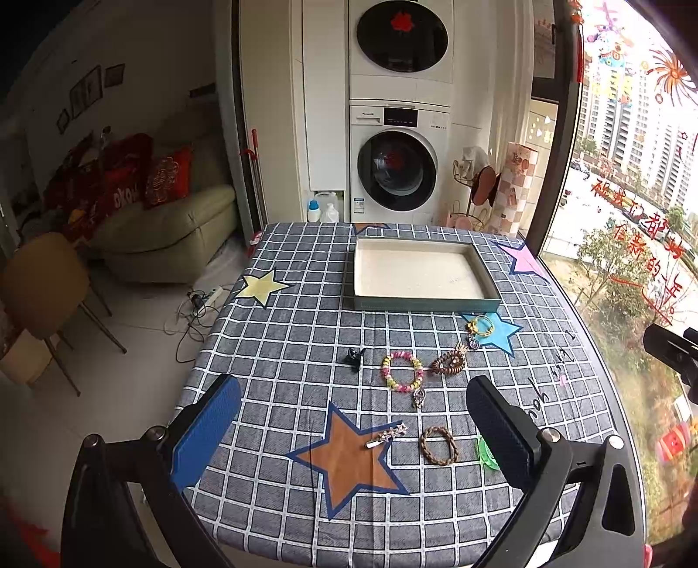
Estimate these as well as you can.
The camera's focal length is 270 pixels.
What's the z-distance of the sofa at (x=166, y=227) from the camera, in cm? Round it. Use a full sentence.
Along the camera's viewing axis, the sofa at (x=166, y=227) is 102 cm out.

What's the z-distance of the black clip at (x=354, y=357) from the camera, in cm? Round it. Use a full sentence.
Along the camera's viewing axis, the black clip at (x=354, y=357) is 41 cm out.

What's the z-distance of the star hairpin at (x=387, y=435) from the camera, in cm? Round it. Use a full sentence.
Along the camera's viewing axis, the star hairpin at (x=387, y=435) is 32 cm out.

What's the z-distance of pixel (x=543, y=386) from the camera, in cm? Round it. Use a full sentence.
Along the camera's viewing axis, pixel (x=543, y=386) is 36 cm out.

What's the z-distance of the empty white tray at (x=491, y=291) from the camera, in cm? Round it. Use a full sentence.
Along the camera's viewing axis, the empty white tray at (x=491, y=291) is 51 cm out.

